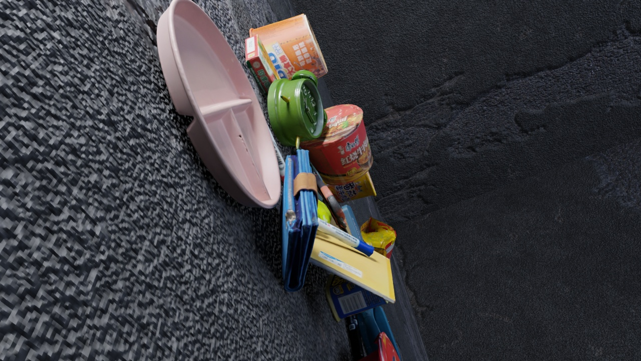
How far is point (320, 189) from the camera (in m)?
0.80
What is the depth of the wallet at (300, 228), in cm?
51.9
